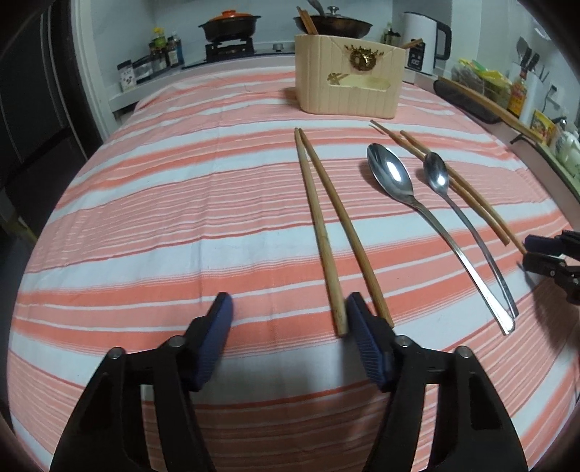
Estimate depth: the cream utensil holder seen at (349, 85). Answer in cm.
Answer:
25.1 cm
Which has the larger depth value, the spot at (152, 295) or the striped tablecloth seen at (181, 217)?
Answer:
The striped tablecloth seen at (181, 217)
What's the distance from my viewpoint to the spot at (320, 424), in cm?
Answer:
7.9 cm
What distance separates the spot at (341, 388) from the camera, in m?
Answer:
0.090 m
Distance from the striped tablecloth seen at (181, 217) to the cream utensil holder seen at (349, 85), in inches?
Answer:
10.9 in
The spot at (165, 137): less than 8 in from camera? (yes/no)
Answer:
No
